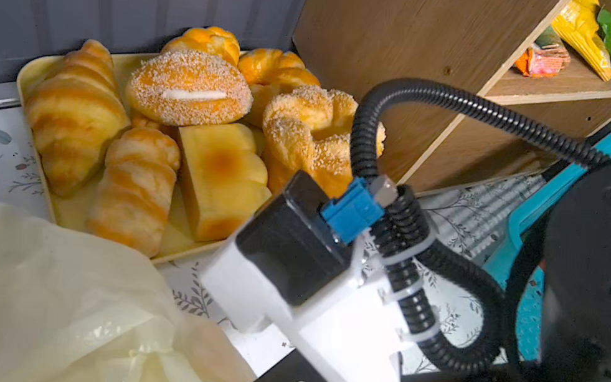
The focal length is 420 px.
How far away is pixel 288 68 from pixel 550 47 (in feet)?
0.864

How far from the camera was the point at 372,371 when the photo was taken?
0.415ft

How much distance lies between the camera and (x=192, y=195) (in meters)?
0.366

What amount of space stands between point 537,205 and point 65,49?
50.6cm

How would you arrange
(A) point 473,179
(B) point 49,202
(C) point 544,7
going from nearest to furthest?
(C) point 544,7 < (B) point 49,202 < (A) point 473,179

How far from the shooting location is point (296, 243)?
12.3 centimetres

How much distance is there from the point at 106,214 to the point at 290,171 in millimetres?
157

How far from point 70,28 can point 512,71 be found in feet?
1.390

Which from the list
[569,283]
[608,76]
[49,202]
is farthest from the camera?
[608,76]

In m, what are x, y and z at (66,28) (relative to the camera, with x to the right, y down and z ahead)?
(-0.231, -0.143, 0.423)

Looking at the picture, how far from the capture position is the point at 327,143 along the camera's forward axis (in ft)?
1.255

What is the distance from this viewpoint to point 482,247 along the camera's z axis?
0.529 metres

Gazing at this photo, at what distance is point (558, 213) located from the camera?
10.8 cm

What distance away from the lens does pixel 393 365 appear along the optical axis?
0.131 meters

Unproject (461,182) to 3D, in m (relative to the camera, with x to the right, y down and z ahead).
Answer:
(0.202, -0.006, 0.548)

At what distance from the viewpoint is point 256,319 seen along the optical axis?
134mm

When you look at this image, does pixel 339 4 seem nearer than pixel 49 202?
No

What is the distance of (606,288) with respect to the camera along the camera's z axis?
91mm

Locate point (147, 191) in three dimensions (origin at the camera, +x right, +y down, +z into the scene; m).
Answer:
(-0.130, 0.002, 0.349)

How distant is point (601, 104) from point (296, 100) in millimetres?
416

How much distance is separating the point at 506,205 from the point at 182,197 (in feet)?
1.444

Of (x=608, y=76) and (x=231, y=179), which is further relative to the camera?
(x=608, y=76)

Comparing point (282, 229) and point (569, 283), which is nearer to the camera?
point (569, 283)
